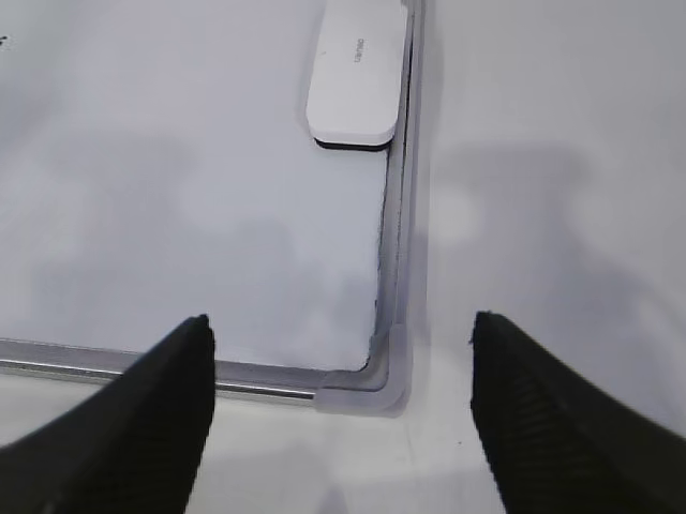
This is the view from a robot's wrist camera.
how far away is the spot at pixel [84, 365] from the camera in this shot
29.3 centimeters
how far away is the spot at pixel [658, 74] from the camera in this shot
40.0 centimeters
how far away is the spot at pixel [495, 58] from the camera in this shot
41.6 centimeters
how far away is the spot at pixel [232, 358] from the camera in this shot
29.4 centimeters
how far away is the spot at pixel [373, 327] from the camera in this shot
29.8 centimeters
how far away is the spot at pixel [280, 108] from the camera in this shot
39.0 centimeters
